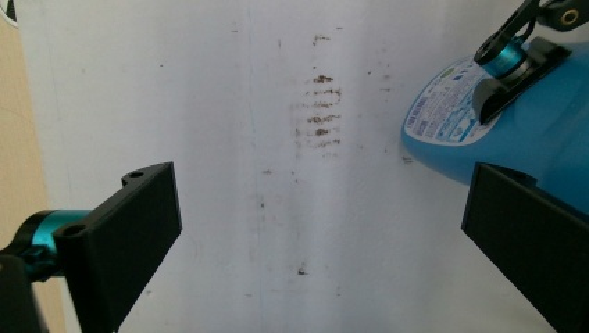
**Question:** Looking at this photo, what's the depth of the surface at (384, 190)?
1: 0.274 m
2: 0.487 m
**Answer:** 1

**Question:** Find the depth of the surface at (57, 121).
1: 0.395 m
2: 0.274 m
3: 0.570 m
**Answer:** 2

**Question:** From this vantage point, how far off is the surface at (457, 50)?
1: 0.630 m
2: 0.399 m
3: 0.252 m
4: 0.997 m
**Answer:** 3

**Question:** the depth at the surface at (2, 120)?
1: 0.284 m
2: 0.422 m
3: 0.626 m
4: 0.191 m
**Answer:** 1

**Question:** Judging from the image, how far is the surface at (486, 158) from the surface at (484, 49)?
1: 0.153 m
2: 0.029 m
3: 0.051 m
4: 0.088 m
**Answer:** 3

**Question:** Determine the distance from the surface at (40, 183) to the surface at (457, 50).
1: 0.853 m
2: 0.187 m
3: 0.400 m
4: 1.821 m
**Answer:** 3

